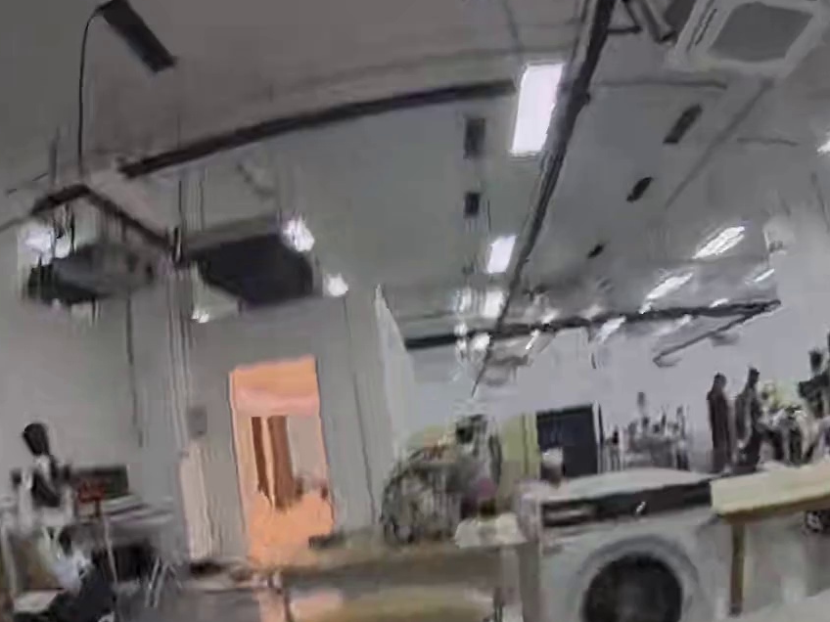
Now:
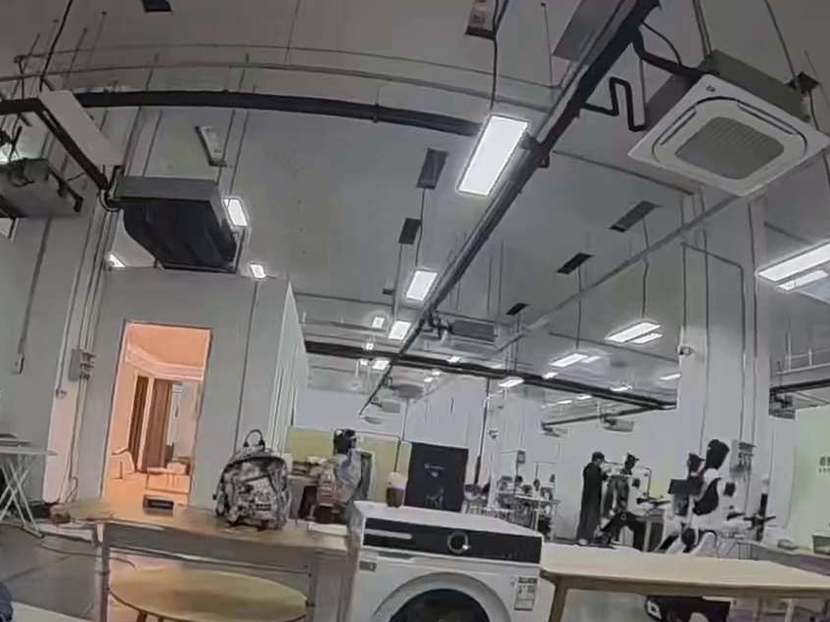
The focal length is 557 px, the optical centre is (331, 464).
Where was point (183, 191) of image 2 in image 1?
[246, 230]
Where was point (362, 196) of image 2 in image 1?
[417, 184]
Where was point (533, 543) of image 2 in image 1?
[703, 486]
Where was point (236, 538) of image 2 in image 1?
[413, 555]
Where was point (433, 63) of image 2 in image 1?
[445, 34]
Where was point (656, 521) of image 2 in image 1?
[792, 429]
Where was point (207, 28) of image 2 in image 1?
[220, 69]
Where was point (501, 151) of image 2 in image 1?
[544, 99]
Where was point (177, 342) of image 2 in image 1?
[284, 377]
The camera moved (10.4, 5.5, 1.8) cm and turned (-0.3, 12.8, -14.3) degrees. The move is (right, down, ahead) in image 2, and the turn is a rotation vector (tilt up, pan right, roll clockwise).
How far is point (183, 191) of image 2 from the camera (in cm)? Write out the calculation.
In image 1: (246, 230)
Lens distortion: too large to triangulate
Estimated depth: about 506.3 cm
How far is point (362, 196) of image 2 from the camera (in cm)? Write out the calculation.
In image 1: (417, 184)
Lens distortion: too large to triangulate
Estimated depth: about 815.1 cm
